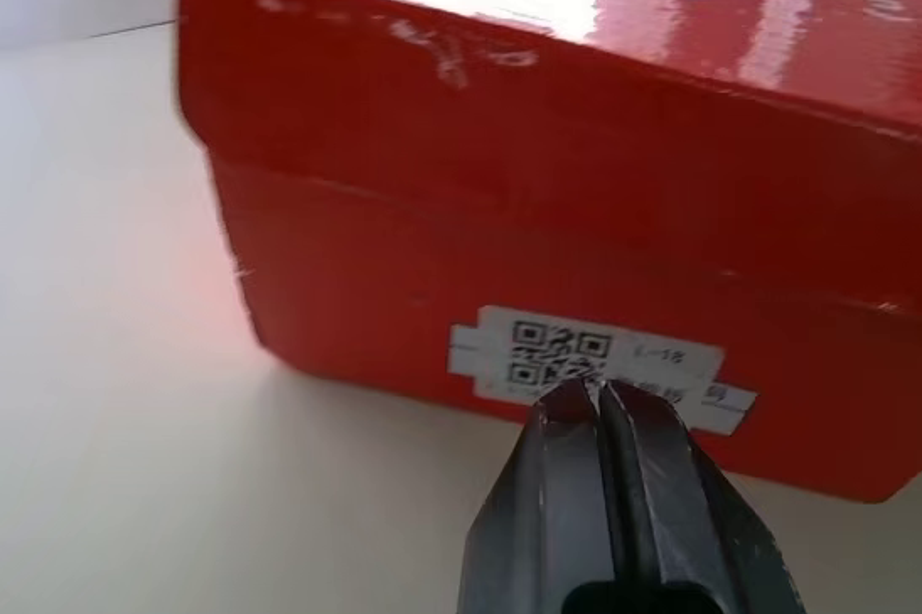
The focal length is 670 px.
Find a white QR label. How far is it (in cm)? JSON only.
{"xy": [518, 353], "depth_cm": 11.6}
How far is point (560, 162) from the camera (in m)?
0.086
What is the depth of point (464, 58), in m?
0.079
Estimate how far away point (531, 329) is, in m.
0.111
